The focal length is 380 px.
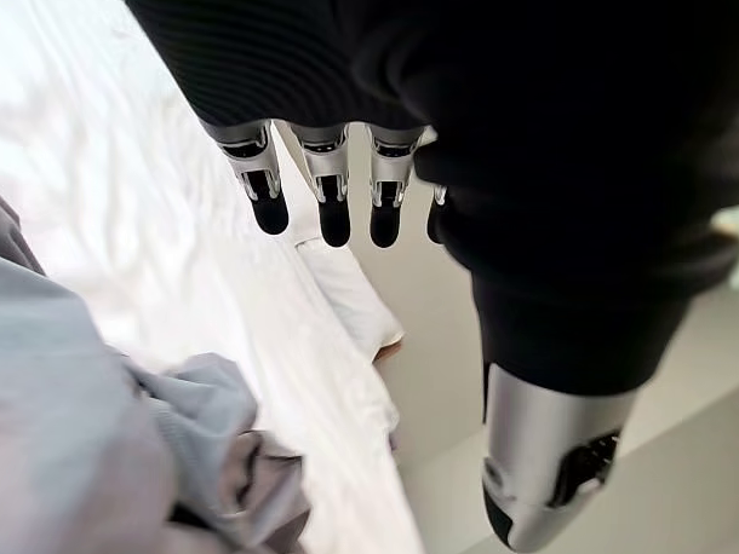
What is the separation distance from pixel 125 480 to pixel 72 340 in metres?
0.077

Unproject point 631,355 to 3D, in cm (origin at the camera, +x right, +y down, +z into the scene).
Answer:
(4.2, 1.3, 5.9)

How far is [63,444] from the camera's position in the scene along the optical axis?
14.5cm

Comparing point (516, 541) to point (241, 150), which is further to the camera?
point (241, 150)

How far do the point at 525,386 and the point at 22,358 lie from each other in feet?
0.684

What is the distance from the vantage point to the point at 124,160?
481mm

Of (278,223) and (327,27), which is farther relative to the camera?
(278,223)

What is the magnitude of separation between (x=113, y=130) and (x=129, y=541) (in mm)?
507

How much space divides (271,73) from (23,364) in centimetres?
17.7

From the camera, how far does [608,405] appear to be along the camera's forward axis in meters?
0.063

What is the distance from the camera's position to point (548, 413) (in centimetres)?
6.7

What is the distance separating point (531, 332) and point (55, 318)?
0.728 ft

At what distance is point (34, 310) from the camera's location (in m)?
0.188

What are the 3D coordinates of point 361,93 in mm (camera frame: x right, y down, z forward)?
(-1, -36, 78)

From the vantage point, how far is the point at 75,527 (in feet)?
0.432

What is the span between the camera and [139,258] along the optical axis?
0.402 metres

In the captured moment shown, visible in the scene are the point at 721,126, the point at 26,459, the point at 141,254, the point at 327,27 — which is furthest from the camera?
the point at 141,254

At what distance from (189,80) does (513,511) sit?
115mm

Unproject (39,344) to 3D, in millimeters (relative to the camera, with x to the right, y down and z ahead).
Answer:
(-152, 31, 178)

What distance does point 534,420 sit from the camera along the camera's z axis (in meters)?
0.069

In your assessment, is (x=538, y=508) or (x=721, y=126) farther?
(x=538, y=508)

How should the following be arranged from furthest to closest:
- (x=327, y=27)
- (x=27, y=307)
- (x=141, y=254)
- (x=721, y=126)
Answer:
1. (x=141, y=254)
2. (x=27, y=307)
3. (x=327, y=27)
4. (x=721, y=126)

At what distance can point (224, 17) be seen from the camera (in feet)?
0.220
